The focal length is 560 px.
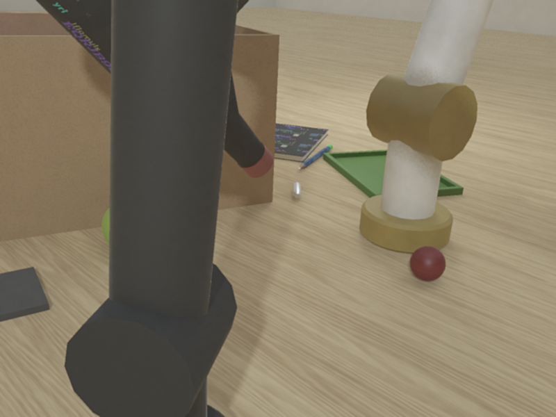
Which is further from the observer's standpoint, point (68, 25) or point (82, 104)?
point (82, 104)

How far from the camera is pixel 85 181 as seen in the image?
640 millimetres

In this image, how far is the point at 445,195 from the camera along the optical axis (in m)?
0.815

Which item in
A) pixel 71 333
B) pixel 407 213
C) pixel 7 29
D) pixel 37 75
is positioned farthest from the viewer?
pixel 7 29

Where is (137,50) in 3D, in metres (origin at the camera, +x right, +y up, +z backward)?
(-0.053, 0.060, -0.213)

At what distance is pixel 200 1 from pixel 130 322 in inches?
5.49

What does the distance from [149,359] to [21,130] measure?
425 millimetres

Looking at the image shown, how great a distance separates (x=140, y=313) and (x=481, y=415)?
278mm

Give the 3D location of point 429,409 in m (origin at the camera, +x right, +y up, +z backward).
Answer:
(0.111, -0.147, -0.409)

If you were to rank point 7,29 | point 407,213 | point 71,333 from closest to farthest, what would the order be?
1. point 71,333
2. point 407,213
3. point 7,29

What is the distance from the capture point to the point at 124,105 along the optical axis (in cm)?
22.5

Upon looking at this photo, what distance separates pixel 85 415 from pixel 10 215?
312 millimetres

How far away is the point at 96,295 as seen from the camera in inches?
20.85

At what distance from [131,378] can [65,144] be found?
1.372 feet

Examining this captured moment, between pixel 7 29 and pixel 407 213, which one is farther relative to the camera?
pixel 7 29

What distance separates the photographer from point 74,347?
26.2 cm

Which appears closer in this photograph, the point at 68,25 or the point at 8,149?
the point at 68,25

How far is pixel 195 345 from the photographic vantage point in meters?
0.263

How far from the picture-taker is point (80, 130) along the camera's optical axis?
617 mm

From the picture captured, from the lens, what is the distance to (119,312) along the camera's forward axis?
0.255m

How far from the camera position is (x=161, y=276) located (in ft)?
0.825

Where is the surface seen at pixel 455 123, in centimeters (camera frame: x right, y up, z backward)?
(19.0, 9.1, -59.6)

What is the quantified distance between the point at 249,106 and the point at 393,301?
30.5 cm
